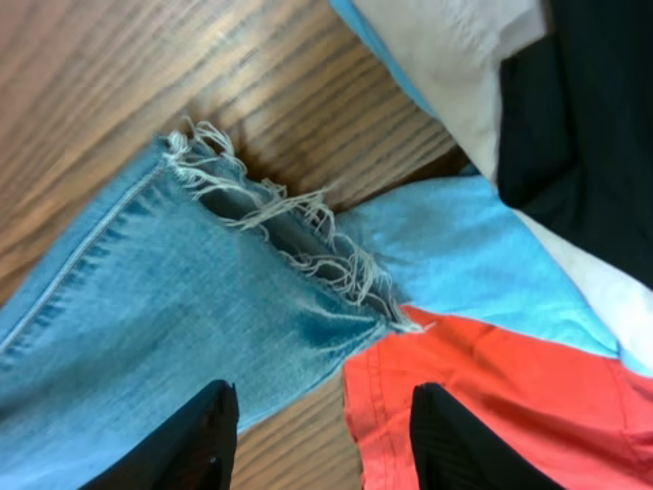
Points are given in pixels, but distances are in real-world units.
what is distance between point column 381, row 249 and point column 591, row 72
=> 97 millimeters.
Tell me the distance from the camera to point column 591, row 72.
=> 140 millimeters.
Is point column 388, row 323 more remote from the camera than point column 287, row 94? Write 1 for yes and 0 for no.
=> 1
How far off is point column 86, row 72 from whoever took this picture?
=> 163 millimeters.
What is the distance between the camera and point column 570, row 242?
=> 174 millimeters.
